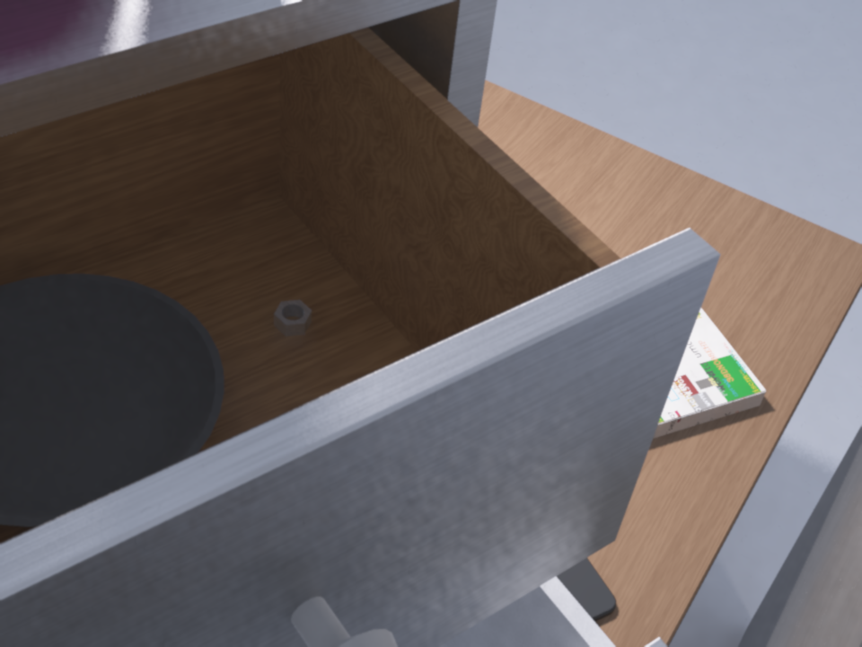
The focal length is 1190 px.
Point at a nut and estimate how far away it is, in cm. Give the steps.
Pixel: (293, 311)
Edge pixels: (274, 318), (311, 318)
Size in the image = 311 - 274 = 37 px
Actual size ~ 1.4 cm
Distance from the camera = focal length * actual size / size in the image = 1190 * 1.4 / 37 = 45.0 cm
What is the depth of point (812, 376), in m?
1.162
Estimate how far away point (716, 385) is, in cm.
111.2
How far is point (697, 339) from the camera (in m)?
1.151
